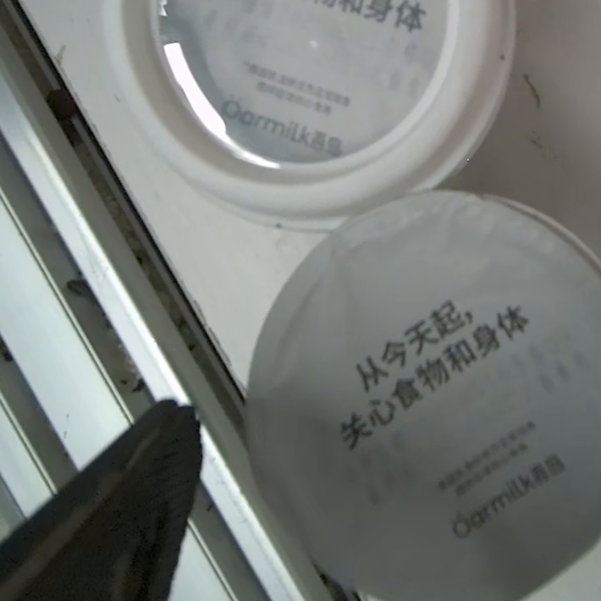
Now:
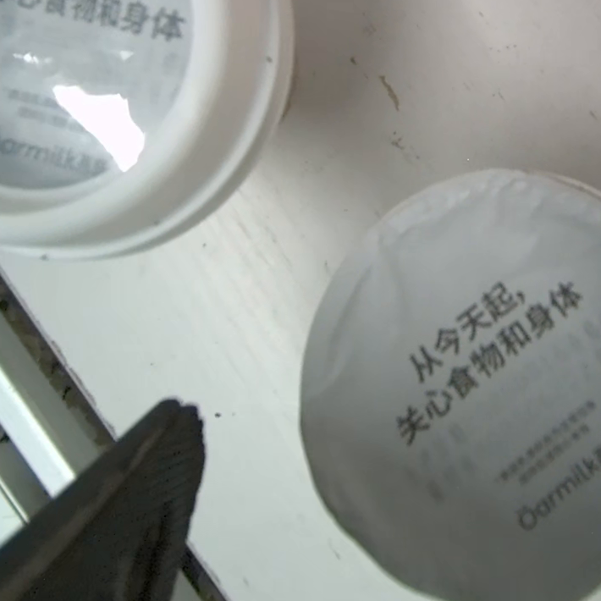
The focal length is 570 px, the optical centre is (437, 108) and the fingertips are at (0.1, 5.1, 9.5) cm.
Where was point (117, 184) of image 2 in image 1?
[373, 167]
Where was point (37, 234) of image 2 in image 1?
[287, 206]
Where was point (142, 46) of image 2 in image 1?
[385, 35]
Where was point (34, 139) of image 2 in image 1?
[271, 113]
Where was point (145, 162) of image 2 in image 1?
[404, 147]
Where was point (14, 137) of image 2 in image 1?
[253, 110]
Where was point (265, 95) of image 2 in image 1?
[496, 91]
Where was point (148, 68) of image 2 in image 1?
[390, 55]
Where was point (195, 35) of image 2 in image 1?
[451, 29]
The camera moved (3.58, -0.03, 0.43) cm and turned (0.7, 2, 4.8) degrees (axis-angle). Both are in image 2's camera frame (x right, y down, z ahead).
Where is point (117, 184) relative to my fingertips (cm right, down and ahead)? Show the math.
Match in image 1: (373, 167)
Lens distortion: small
With the camera's turn undone = (373, 167) rotated by (-0.7, -2, -4.8) degrees = (358, 180)
Disparity in x = 358 - 117 = 241 px
Pixels from centre = 358 - 437 = -79 px
Depth = (focal length · move right - pixels from centre · move ahead) / disparity = (570 · 3.58 - (-79) · 0.43) / 241 = (2040.6 - (-33.97)) / 241 = 2074.57 / 241 = 8.6 cm
Right of the camera = (x - centre x) · depth / focal length = (117 - 437) · 8.6 / 570 = -4.8 cm
Down from the camera = (y - centre y) · depth / focal length = (184 - 108) · 8.6 / 570 = 1.1 cm
From the fingertips = (right, down, depth) - fingertips = (-4.8, 1.1, 8.6) - (0.1, 5.1, 9.5) = (-4.9, -4.0, -0.9) cm
Would closing now pinch that exact spot? no
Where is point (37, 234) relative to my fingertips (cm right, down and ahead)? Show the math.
Match in image 1: (287, 206)
Lens distortion: small
With the camera's turn undone = (287, 206) rotated by (-0.7, -2, -4.8) degrees = (274, 227)
Disparity in x = 274 - 37 = 237 px
Pixels from centre = 274 - 437 = -163 px
Depth = (focal length · move right - pixels from centre · move ahead) / disparity = (570 · 3.58 - (-163) · 0.43) / 237 = (2040.6 - (-70.09)) / 237 = 2110.69 / 237 = 8.9 cm
Right of the camera ≈ -6.3 cm
Down from the camera ≈ 1.8 cm
From the fingertips = (right, down, depth) - fingertips = (-6.3, 1.8, 8.9) - (0.1, 5.1, 9.5) = (-6.4, -3.3, -0.6) cm
Would closing now pinch that exact spot? no
